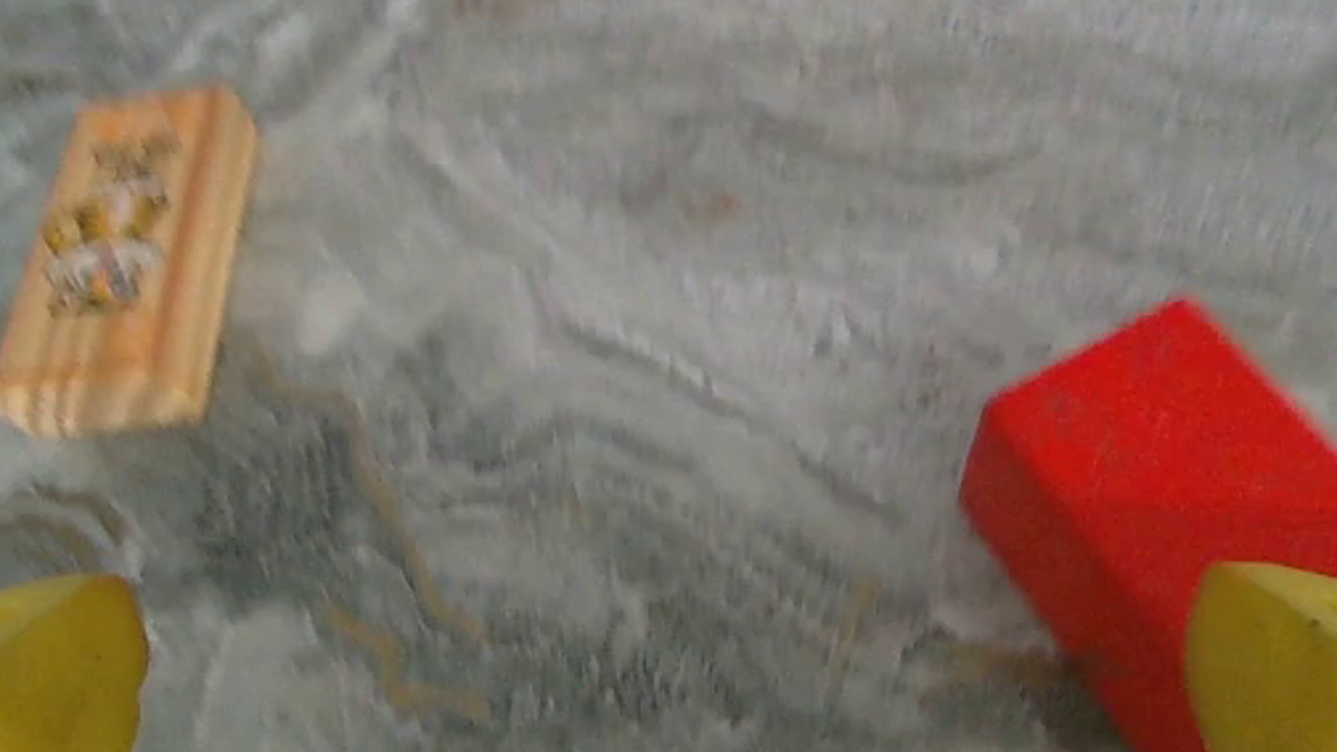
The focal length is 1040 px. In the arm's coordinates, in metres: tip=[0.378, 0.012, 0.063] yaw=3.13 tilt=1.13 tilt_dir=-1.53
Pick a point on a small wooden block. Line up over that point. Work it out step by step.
Small wooden block: pixel (125, 260)
Where the gripper would land: (695, 748)
Error right in the image: about -0.090 m
Error up in the image: about 0.072 m
Image right, in the arm's axes = (cos(yaw), sin(yaw)) = (cos(3.13), sin(3.13)) = (-1.000, 0.012)
Image up, in the arm's axes = (-sin(yaw), cos(yaw)) = (-0.012, -1.000)
Move = error right * image right + error up * image up = -0.090 * (-1.000, 0.012) + 0.072 * (-0.012, -1.000) = (0.089, -0.073) m
Target = tip + move = (0.378, 0.012) + (0.089, -0.073) = (0.467, -0.061) m
Length of the move = sqrt(0.089^2 + (-0.073)^2) = 0.115 m
Already lined up (within 0.02 m)? 0.115 >= 0.02, so no
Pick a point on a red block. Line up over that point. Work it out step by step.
Red block: pixel (1147, 491)
Where the gripper would land: (695, 748)
Error right in the image: about 0.051 m
Error up in the image: about 0.017 m
Image right, in the arm's axes = (cos(yaw), sin(yaw)) = (cos(3.13), sin(3.13)) = (-1.000, 0.012)
Image up, in the arm's axes = (-sin(yaw), cos(yaw)) = (-0.012, -1.000)
Move = error right * image right + error up * image up = 0.051 * (-1.000, 0.012) + 0.017 * (-0.012, -1.000) = (-0.051, -0.016) m
Target = tip + move = (0.378, 0.012) + (-0.051, -0.016) = (0.327, -0.004) m
Length of the move = sqrt((-0.051)^2 + (-0.016)^2) = 0.053 m
Already lined up (within 0.02 m)? 0.053 >= 0.02, so no
